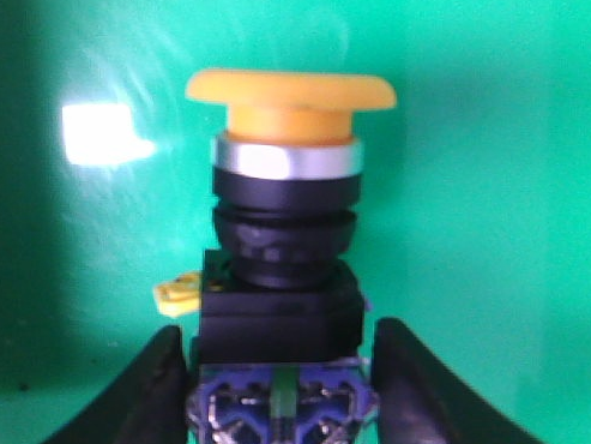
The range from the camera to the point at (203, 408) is 10.9 cm.
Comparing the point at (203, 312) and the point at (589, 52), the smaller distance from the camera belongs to the point at (203, 312).
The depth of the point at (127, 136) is 12.9 cm.
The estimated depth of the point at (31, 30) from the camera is 12.1 cm.
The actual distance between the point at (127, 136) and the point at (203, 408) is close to 6.0 cm.
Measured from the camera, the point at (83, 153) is 12.8 cm away.
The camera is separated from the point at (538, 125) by 14.4 cm.
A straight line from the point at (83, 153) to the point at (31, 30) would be 2.7 cm long.
